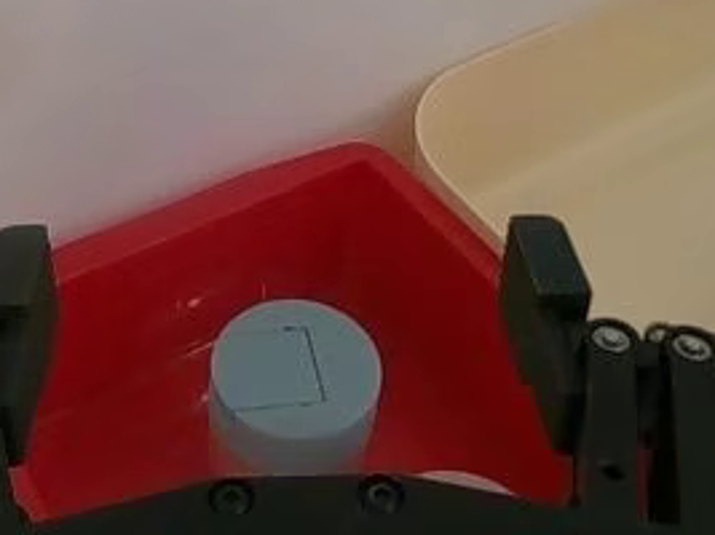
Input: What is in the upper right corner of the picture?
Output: It is part of a cream-coloured container with a rounded corner.
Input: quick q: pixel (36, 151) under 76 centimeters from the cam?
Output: yes
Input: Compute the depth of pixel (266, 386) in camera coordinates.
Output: 30.8 centimeters
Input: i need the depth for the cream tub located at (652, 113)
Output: 53.3 centimeters
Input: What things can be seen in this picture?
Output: A red container with a pale grey-blue cylindrical object in it, part of a cream container, a pale surface and a black gripper.
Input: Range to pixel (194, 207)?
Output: 37.8 centimeters
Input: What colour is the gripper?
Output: Black
